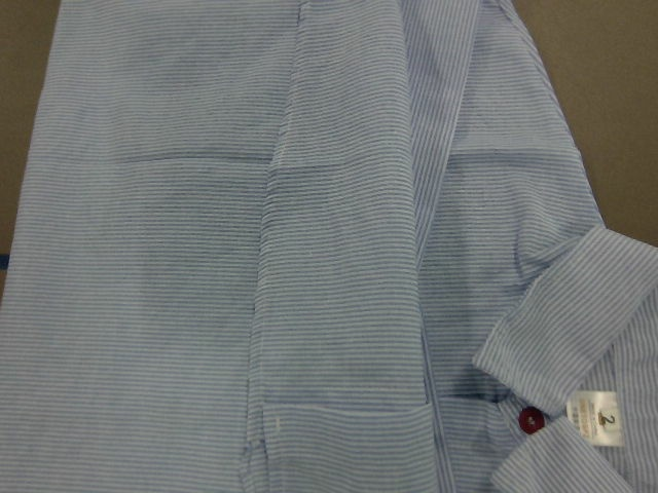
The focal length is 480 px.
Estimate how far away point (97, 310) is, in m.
0.285
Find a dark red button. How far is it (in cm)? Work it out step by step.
Position in the image: (531, 417)
Edge pixels: (518, 420), (545, 420)
Size in the image = 545 - 518 = 27 px
True size ≈ 1.3 cm
Depth = focal length * true size / size in the image = 480 * 1.3 / 27 = 23.1 cm
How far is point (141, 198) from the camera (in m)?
0.296
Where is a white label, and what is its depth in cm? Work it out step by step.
Position in the image: (596, 419)
Edge pixels: (595, 390), (595, 446)
Size in the image = 446 - 390 = 56 px
True size ≈ 2.6 cm
Depth = focal length * true size / size in the image = 480 * 2.6 / 56 = 22.3 cm
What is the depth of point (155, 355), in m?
0.270
